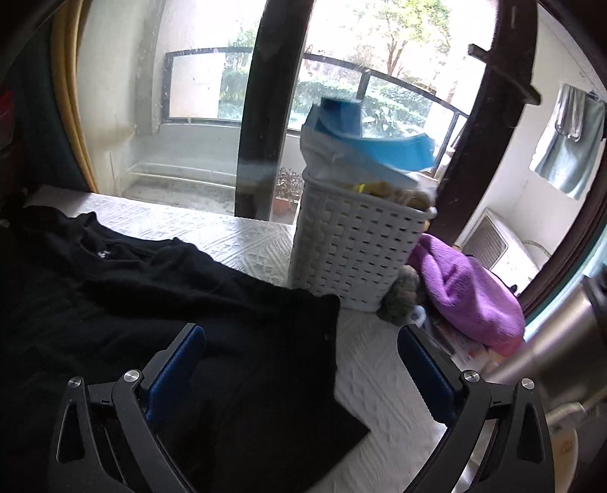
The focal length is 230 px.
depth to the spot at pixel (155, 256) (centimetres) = 20.3
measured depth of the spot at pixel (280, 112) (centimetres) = 26.5
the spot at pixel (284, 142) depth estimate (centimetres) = 30.9
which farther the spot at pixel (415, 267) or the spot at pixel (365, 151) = spot at pixel (415, 267)
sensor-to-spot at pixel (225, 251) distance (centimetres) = 24.5
